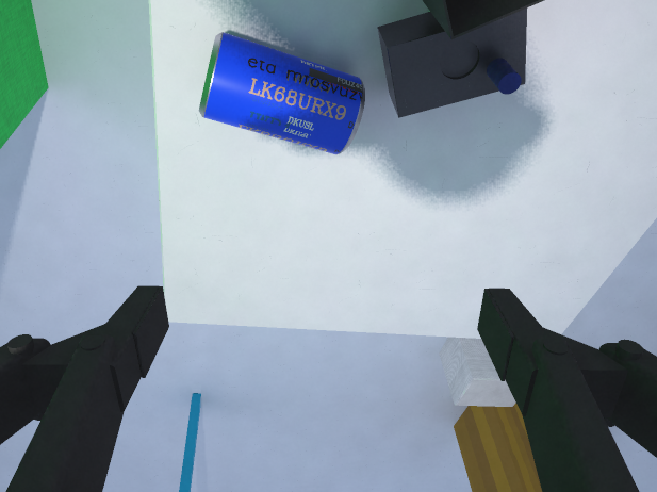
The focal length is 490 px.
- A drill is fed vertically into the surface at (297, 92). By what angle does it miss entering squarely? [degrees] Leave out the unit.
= 36
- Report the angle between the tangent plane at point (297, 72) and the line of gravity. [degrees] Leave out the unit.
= 27
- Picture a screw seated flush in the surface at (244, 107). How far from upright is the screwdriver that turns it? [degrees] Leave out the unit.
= 3
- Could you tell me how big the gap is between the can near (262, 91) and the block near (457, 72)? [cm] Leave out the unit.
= 2
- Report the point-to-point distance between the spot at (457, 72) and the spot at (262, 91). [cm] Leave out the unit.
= 15
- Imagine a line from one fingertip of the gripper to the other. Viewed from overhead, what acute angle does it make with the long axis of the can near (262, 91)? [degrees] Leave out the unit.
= 20
